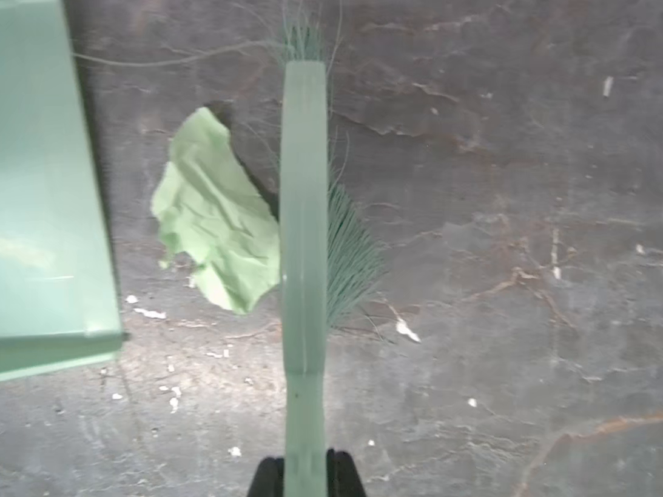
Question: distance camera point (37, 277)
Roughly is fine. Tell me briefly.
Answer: I'd estimate 171 millimeters.

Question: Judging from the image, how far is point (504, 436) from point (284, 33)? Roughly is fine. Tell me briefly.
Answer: Just about 225 millimeters.

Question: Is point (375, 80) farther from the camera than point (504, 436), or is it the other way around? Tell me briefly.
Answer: Probably point (504, 436).

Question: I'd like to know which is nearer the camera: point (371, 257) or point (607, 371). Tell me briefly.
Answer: Point (371, 257) is nearer.

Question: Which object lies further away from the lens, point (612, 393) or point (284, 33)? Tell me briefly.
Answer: Point (612, 393), it's more distant.

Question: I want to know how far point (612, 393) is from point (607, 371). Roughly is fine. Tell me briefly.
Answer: About 13 millimeters, straight-line.

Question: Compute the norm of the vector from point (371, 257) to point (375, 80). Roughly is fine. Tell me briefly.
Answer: Best guess: 77 millimeters.

